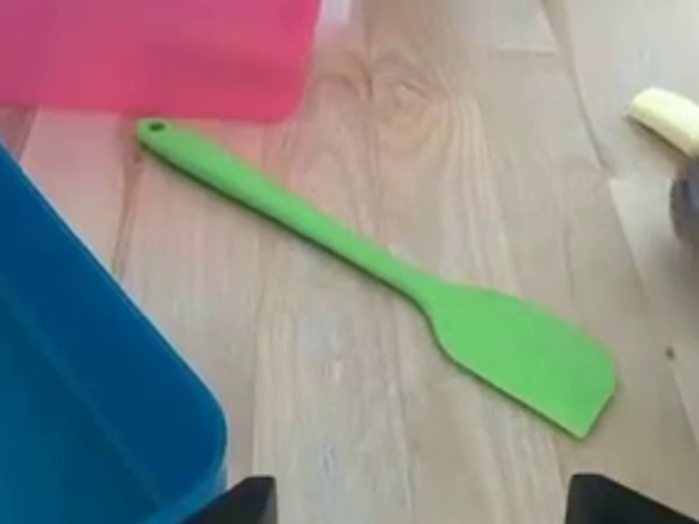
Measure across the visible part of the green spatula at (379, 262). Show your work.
Actual size ≈ 20.5 cm
Edge pixels: (146, 119), (608, 402)
Apparent size = sqrt((608 - 146)^2 + (402 - 119)^2) = 542 px
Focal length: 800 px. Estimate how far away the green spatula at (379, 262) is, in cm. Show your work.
Depth = focal length * actual size / apparent size = 800 * 20.5 / 542 = 30.3 cm
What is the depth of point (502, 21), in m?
0.397
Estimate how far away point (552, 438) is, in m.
0.251
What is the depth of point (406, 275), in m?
0.282
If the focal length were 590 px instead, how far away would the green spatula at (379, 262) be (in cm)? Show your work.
Depth = focal length * actual size / apparent size = 590 * 20.5 / 542 = 22.3 cm
